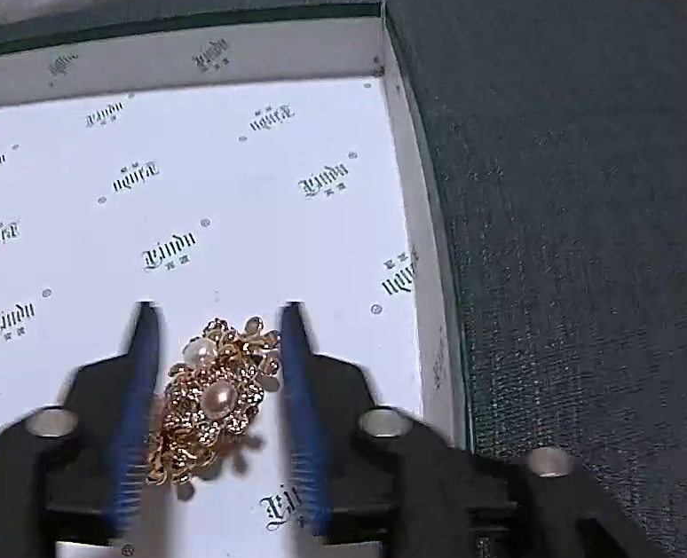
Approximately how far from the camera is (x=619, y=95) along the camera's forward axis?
239 millimetres

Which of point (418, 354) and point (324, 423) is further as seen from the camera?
point (418, 354)

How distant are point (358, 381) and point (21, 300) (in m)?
0.127

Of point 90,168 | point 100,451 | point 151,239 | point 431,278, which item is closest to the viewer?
point 100,451

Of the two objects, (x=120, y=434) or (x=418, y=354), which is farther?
(x=418, y=354)

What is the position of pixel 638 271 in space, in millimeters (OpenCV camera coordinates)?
(105, 2, 173)

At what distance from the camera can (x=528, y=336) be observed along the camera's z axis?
0.161 m

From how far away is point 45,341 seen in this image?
153mm

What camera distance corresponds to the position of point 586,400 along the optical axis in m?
0.147

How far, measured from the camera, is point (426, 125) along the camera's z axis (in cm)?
16.5

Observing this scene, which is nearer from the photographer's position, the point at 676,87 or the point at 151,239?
the point at 151,239

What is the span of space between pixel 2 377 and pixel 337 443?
119mm

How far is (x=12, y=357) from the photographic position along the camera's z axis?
14.9cm

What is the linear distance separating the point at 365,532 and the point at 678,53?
0.324 meters

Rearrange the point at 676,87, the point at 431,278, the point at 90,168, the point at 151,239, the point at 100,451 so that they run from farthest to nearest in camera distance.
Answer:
the point at 676,87, the point at 90,168, the point at 151,239, the point at 431,278, the point at 100,451

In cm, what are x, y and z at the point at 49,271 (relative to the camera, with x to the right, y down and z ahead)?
(-10.0, 0.0, 16.8)

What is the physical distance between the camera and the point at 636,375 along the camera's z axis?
5.92 inches

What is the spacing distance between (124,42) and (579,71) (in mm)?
226

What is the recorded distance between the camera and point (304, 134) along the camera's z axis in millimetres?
206

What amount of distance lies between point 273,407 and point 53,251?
9.9 cm

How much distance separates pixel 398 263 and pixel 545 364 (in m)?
0.056

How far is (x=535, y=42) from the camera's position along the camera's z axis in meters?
0.273

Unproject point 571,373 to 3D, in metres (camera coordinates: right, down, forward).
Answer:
(0.069, 0.030, 0.153)
